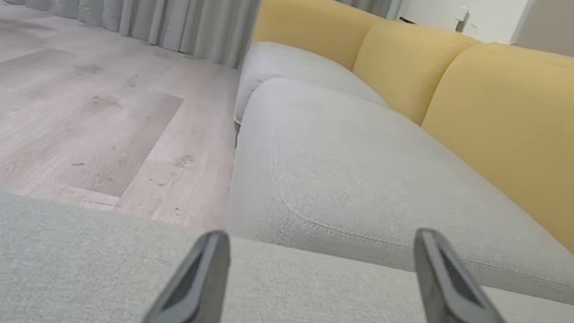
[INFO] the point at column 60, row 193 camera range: 115.1 cm
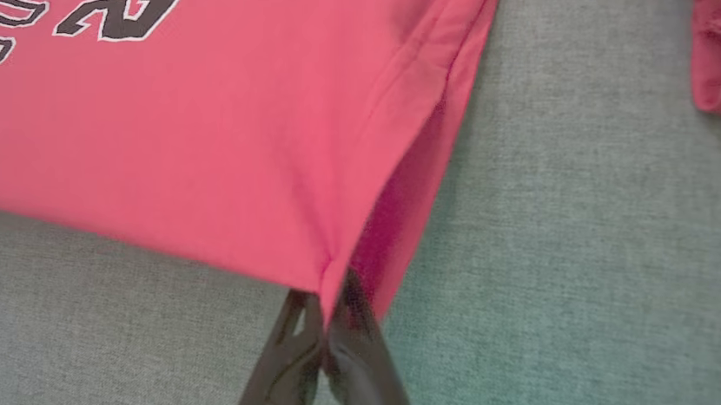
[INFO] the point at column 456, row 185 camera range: 15.5 cm
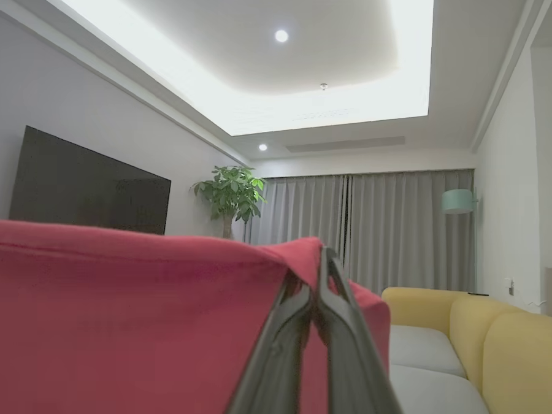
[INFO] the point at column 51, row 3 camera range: 214.9 cm
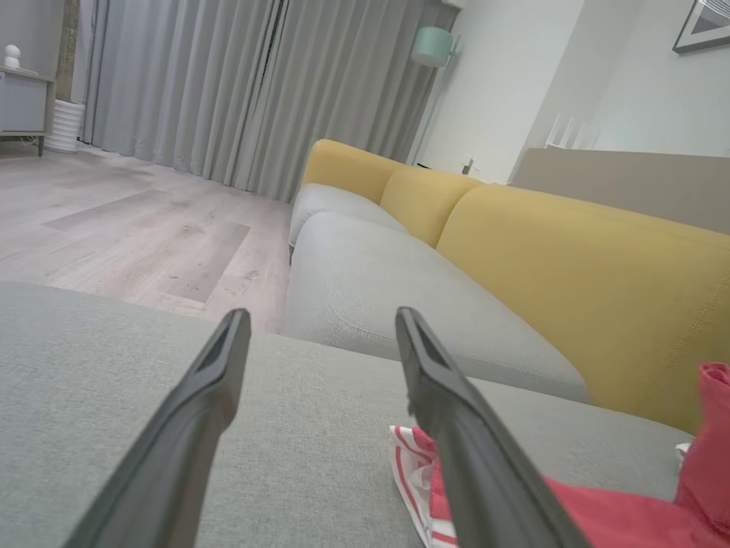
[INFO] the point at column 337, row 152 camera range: 277.4 cm
